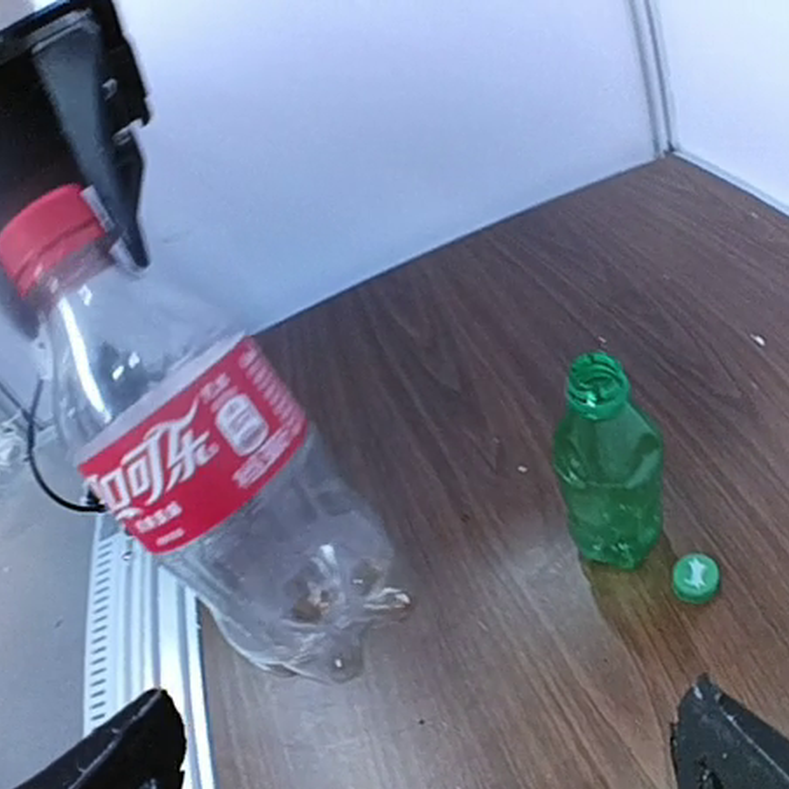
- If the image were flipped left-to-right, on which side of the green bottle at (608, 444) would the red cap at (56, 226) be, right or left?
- Right
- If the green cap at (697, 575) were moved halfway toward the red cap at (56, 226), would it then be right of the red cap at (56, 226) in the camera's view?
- Yes
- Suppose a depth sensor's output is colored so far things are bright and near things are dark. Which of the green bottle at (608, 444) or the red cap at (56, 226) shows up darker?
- The red cap
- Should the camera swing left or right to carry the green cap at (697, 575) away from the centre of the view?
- Left
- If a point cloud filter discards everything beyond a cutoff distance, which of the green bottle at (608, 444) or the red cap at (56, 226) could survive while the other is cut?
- The red cap
